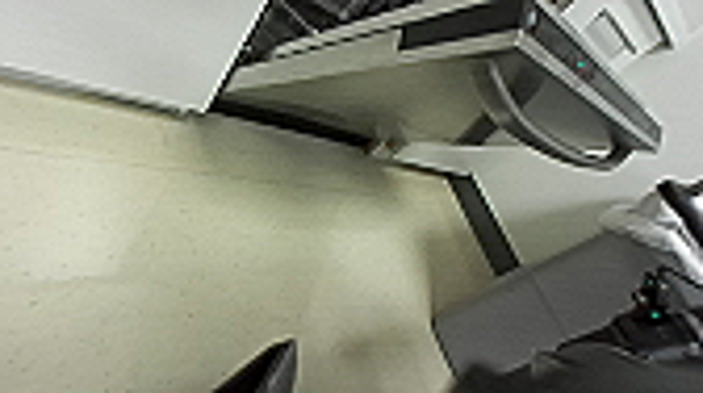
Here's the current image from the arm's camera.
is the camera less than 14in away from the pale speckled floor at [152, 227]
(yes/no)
No
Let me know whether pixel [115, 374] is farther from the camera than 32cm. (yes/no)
Yes
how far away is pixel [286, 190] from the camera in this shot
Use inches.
Approx. 42.2in
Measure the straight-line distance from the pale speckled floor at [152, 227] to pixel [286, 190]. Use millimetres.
Approx. 373mm
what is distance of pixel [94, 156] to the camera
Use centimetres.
Approx. 79.3cm
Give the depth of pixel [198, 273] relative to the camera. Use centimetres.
Approx. 80.2cm
